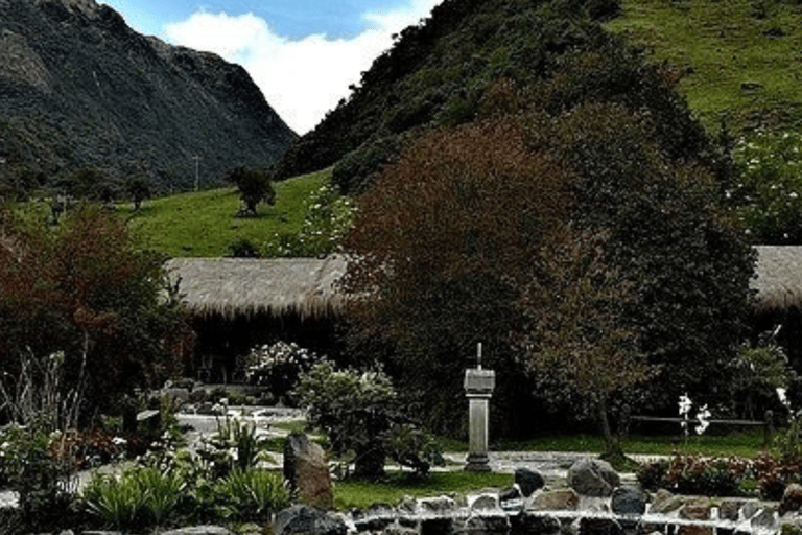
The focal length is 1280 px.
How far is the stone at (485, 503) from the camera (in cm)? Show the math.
Edges: (470, 506), (499, 505)
Actual span ~ 37.1 cm
Span in the image = sqrt((499 - 470)**2 + (506 - 505)**2) = 29 px
Distance from the camera = focal length * actual span / span in the image = 1280 * 37.1 / 29 = 1637.5 cm
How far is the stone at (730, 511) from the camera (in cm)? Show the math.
Edges: (720, 503), (745, 503)
Actual span ~ 28.8 cm
Span in the image = 745 - 720 = 25 px
Distance from the camera = focal length * actual span / span in the image = 1280 * 28.8 / 25 = 1474.6 cm
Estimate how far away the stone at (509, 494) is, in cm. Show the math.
Edges: (499, 498), (521, 494)
Actual span ~ 29.2 cm
Span in the image = sqrt((521 - 499)**2 + (498 - 494)**2) = 22 px
Distance from the camera = focal length * actual span / span in the image = 1280 * 29.2 / 22 = 1698.9 cm
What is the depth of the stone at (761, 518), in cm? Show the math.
Edges: (750, 519), (775, 519)
Actual span ~ 28.7 cm
Span in the image = 775 - 750 = 25 px
Distance from the camera = focal length * actual span / span in the image = 1280 * 28.7 / 25 = 1469.4 cm
